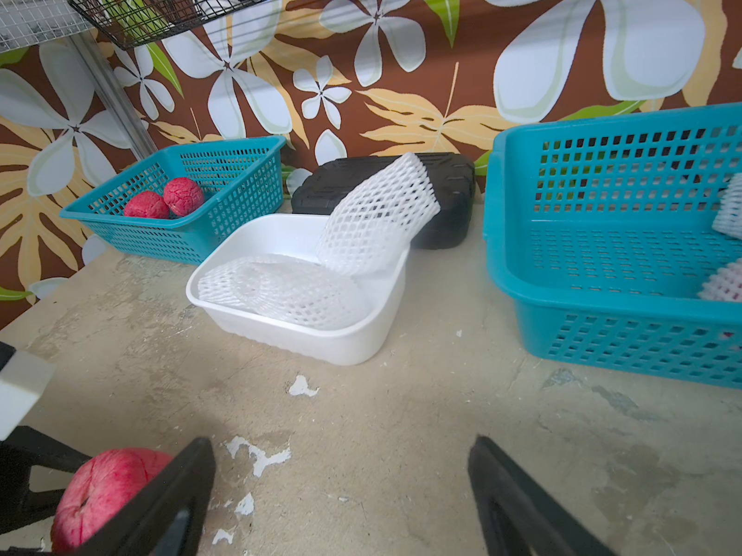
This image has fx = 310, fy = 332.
**Pushed sideways the long way to the frame's border, which border does the round red apple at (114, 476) hit, left or right?**
Right

**In a sideways sweep starting at the far right edge of the camera view, does the gripper line up with the round red apple before or after its current spot?**
After

